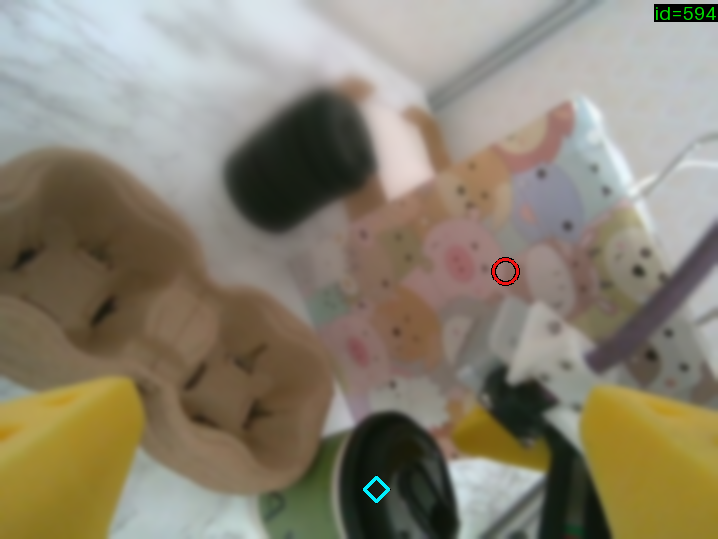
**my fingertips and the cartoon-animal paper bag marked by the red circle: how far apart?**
8.8 in

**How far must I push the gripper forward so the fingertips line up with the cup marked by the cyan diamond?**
2.9 in

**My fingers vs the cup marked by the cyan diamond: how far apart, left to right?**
Right by 0.3 in

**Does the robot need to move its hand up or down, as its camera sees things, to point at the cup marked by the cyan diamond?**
Down

